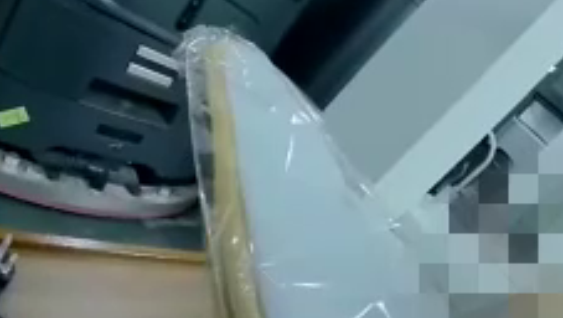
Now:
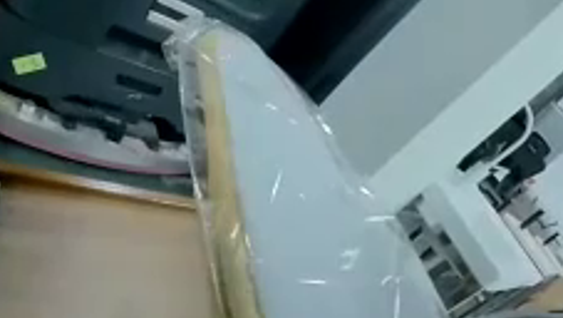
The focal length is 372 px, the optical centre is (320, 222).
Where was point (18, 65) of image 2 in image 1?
[1, 119]
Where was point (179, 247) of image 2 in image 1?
[187, 299]
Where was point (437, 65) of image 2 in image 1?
[405, 105]
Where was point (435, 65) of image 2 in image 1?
[402, 105]
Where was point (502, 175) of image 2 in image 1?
[470, 194]
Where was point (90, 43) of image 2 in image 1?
[72, 95]
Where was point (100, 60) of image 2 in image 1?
[82, 112]
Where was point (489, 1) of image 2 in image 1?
[450, 42]
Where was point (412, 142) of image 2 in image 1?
[386, 178]
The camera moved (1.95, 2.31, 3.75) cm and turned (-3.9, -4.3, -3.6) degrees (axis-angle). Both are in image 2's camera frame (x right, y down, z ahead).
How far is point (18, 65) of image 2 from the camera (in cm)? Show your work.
Same point in image 1: (1, 119)
Lens distortion: too large to triangulate
Depth by eye ≈ 55.3 cm
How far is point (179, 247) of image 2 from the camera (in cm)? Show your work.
Same point in image 1: (187, 299)
Lens distortion: too large to triangulate
Depth by eye ≈ 36.7 cm
